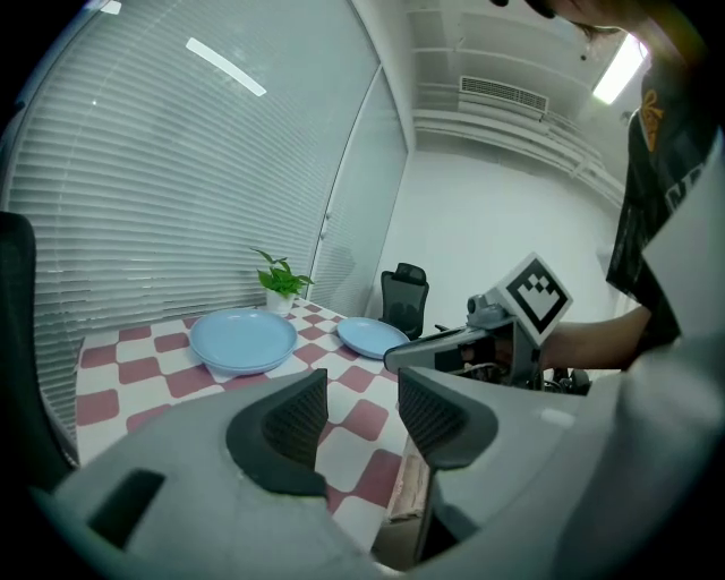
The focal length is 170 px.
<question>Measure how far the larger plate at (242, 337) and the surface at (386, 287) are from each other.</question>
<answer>130.6cm</answer>
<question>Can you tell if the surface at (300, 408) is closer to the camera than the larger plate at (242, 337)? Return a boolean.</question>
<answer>true</answer>
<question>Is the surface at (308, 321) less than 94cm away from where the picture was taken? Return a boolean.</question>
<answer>true</answer>
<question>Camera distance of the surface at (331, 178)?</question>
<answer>78.7cm</answer>
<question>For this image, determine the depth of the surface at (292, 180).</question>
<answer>59.6cm</answer>
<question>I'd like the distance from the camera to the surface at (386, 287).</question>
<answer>156.4cm</answer>
